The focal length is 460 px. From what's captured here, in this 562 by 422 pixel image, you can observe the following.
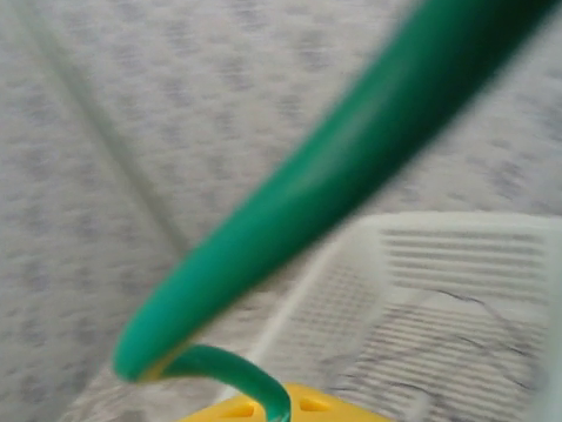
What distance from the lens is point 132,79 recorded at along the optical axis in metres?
0.692

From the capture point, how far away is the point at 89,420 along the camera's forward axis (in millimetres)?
613

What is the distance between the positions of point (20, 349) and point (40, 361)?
1.52 inches

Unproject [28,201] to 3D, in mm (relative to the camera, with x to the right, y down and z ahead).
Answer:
(-388, -15, 695)

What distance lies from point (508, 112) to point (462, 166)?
0.262ft

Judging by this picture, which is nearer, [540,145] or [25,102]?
[540,145]

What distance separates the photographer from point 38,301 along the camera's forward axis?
0.697 m

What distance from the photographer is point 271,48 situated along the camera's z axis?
549 millimetres

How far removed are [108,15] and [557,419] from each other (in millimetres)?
672

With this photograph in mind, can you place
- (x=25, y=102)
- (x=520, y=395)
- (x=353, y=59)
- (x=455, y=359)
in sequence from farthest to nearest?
(x=25, y=102) > (x=353, y=59) > (x=455, y=359) > (x=520, y=395)

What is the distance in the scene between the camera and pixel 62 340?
2.374ft

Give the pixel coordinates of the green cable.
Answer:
(362,152)

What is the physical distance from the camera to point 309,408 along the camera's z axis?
0.079 metres

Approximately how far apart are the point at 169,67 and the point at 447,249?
0.435 m

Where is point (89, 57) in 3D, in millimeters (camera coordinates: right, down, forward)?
(-292, -235, 703)

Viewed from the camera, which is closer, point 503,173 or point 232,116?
point 503,173

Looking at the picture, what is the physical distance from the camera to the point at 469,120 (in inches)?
19.31

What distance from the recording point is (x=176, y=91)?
0.664m
